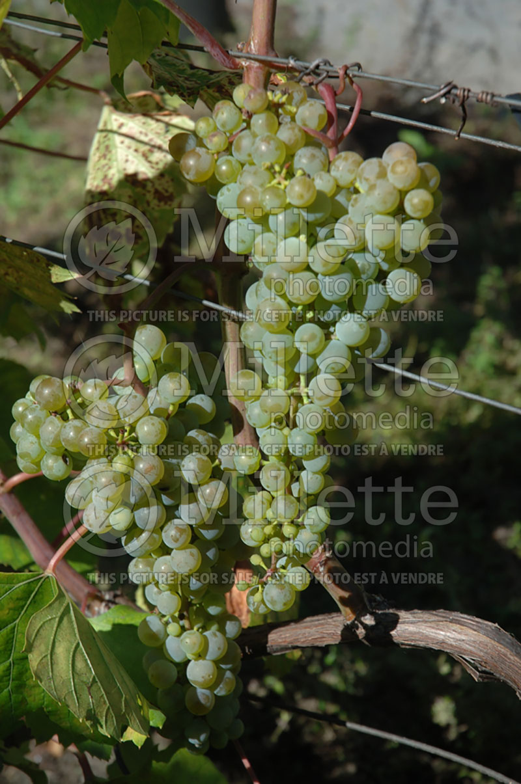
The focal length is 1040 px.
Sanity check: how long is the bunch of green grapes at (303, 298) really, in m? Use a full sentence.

At full length, the bunch of green grapes at (303, 298) measures close to 0.21 metres.

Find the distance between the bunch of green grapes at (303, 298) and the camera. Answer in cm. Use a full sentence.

Measured from the camera, the bunch of green grapes at (303, 298) is 42 centimetres away.

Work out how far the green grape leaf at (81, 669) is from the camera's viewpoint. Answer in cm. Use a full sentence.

From the lens, the green grape leaf at (81, 669) is about 45 centimetres away.

